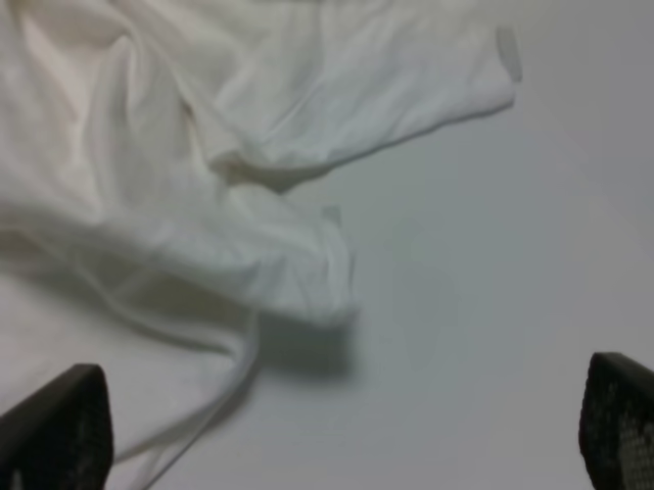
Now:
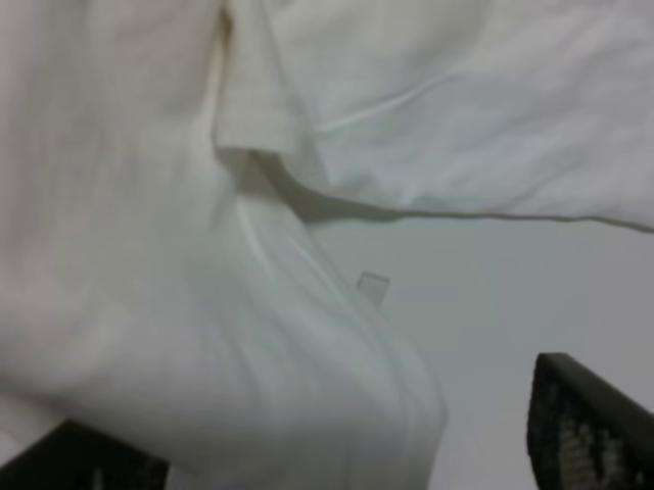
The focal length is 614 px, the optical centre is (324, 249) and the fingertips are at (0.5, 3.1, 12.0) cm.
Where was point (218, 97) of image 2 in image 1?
[200, 146]
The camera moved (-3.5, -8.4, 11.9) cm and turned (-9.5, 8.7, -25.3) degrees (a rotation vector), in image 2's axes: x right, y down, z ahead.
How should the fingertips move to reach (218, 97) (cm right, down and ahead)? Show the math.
Match in image 1: (200, 146)
Lens distortion: small
Corrected for the turn = (200, 146) rotated by (9.5, -8.7, 25.3) degrees = (179, -35)
Disparity in y = -35 - 97 = -132 px
Pixels from centre = -35 - 249 = -284 px
Depth = (focal length * move down - pixels from centre * move ahead) / disparity = (614 * (-8.4) - (-284) * 11.9) / (-132) = (-5157.6 - (-3379.6)) / (-132) = -1778 / (-132) = 13.5 cm
Right of the camera = (x - centre x) * depth / focal length = (218 - 324) * 13.5 / 614 = -2.3 cm
Down from the camera = (y - centre y) * depth / focal length = (97 - 249) * 13.5 / 614 = -3.3 cm
From the fingertips = (right, down, depth) - fingertips = (-2.3, -3.3, 13.5) - (0.5, 3.1, 12.0) = (-2.8, -6.4, 1.5) cm
Between the fingers? no
